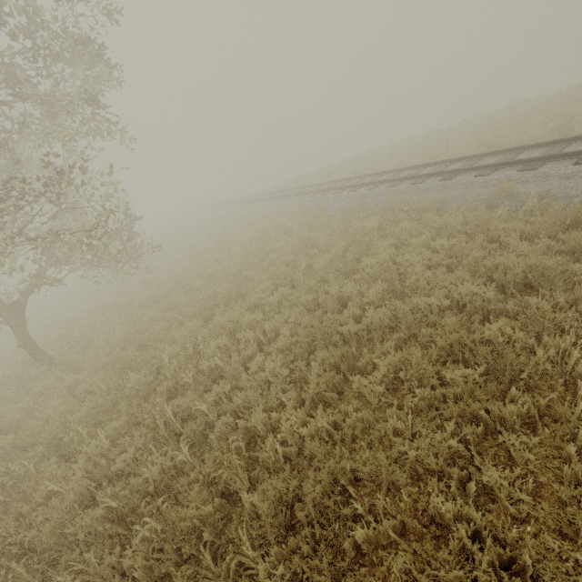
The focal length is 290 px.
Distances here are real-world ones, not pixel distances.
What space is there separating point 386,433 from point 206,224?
25.8 m

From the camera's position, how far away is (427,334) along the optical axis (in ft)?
16.4

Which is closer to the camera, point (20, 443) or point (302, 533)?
point (302, 533)

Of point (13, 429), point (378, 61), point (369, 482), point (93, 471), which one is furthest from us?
point (378, 61)

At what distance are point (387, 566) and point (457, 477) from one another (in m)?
1.14

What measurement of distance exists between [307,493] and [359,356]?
7.98 feet

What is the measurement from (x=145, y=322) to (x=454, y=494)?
34.5 ft

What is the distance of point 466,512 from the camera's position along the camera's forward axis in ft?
9.04

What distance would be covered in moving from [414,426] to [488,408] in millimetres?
903

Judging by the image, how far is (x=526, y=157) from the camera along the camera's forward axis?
8484 millimetres

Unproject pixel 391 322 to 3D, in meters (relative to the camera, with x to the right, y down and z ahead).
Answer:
(1.82, 0.57, 5.26)

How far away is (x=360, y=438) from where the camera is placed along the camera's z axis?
13.4 ft

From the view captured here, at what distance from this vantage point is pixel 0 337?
56.9ft

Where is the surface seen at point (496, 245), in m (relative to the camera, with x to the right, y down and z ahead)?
(4.56, -1.00, 6.44)

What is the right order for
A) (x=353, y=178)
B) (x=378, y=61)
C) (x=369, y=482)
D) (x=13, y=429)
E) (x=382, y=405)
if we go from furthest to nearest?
(x=378, y=61)
(x=353, y=178)
(x=13, y=429)
(x=382, y=405)
(x=369, y=482)

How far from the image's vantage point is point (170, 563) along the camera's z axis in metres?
3.34

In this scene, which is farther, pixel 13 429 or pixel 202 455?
pixel 13 429

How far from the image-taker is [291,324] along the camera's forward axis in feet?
21.6

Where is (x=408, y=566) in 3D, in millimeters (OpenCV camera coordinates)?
(1128, 2635, 2787)

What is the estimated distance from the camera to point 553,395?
3.35m

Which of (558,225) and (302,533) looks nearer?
(302,533)
